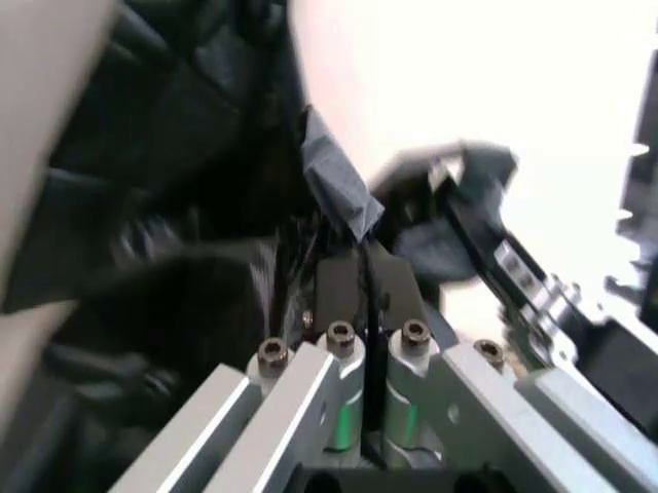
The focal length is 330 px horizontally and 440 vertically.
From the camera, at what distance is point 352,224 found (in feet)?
0.436

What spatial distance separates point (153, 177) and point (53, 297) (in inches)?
5.06

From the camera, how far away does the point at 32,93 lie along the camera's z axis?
0.999 ft

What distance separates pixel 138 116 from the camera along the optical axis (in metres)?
0.314

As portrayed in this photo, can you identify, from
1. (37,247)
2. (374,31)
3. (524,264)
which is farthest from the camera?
(374,31)

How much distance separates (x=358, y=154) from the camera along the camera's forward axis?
2.020 feet

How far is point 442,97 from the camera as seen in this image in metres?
0.590

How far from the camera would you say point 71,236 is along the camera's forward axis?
312 millimetres

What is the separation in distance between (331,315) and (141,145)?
1.007 feet

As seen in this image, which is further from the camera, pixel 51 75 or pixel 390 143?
pixel 390 143

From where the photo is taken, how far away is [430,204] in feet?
0.685

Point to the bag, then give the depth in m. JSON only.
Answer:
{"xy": [339, 189], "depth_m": 0.134}

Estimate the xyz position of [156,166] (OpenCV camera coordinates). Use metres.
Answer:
(-0.180, -0.065, 0.348)

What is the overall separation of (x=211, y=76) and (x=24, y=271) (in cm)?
22.1

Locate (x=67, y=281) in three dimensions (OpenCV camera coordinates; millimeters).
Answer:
(-260, 24, 328)

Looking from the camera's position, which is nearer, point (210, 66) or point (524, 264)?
point (524, 264)

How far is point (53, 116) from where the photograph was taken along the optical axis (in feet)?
1.051

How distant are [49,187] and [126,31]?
0.393 feet
